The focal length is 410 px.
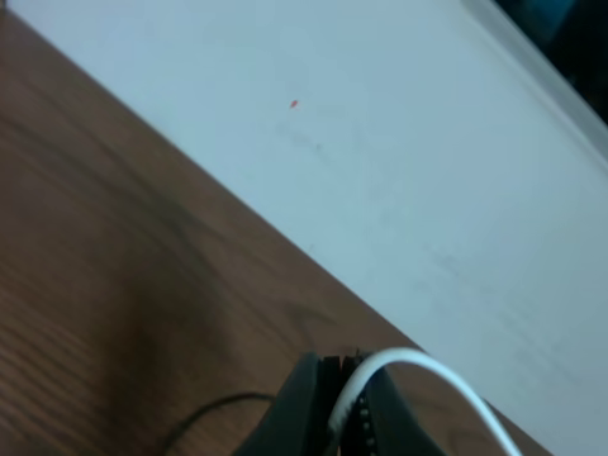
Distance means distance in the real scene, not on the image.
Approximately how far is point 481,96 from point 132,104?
0.435 m

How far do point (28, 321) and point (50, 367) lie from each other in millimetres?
45

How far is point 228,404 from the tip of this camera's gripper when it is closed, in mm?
362

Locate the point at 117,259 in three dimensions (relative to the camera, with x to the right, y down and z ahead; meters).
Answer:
(-0.191, 0.032, 0.440)

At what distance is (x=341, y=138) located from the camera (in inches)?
19.01

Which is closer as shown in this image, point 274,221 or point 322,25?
point 322,25

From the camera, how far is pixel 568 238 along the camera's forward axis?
0.452 meters

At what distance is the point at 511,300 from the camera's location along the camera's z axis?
526 millimetres

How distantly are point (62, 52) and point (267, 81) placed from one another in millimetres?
284

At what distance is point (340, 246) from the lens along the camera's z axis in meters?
0.572

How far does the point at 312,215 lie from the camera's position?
1.834 feet

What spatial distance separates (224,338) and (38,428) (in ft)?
0.576

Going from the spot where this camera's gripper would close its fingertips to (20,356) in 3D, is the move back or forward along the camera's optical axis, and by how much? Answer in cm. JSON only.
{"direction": "forward", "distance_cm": 25.2}

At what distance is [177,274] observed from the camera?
18.44 inches

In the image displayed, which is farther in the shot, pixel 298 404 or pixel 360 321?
pixel 360 321

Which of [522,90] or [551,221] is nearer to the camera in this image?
[522,90]

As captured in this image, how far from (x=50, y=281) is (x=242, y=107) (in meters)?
0.275

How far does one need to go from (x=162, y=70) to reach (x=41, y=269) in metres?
0.269

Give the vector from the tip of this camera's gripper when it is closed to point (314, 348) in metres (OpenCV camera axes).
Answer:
(0.007, 0.118, 0.422)

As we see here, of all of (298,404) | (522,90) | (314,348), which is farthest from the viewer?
(314,348)

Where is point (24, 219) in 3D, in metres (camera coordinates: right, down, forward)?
(-0.262, -0.008, 0.410)

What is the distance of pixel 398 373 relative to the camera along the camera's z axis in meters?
0.576

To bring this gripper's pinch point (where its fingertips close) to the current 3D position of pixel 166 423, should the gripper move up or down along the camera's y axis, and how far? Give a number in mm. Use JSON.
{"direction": "down", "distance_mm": 141}

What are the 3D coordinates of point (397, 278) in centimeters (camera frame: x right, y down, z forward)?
(13.1, 7.0, 56.8)

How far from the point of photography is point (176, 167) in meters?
0.556

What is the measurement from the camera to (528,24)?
1.436 feet

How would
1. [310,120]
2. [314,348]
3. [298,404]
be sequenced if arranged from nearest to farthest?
[298,404] < [310,120] < [314,348]
